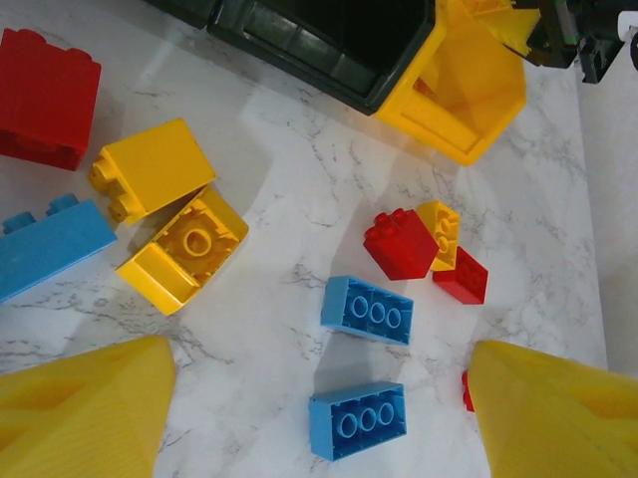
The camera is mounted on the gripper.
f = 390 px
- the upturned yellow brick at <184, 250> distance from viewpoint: 0.180 meters
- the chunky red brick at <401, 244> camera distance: 0.262 meters
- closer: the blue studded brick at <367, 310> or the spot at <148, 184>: the spot at <148, 184>
